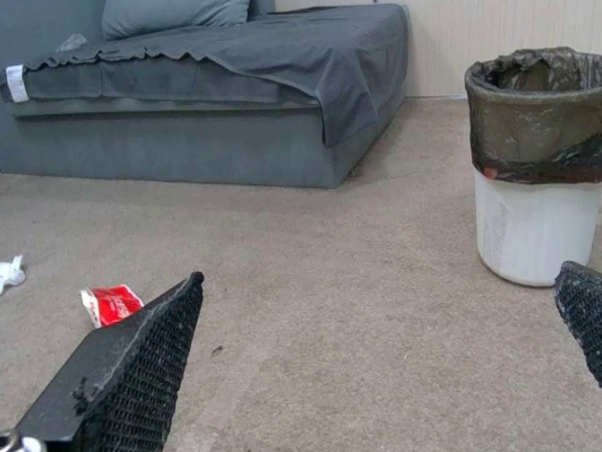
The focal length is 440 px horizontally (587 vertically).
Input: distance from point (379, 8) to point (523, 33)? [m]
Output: 0.52m
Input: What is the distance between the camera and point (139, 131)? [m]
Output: 1.37m
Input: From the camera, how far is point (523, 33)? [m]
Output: 1.48m
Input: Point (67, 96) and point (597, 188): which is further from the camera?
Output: point (67, 96)
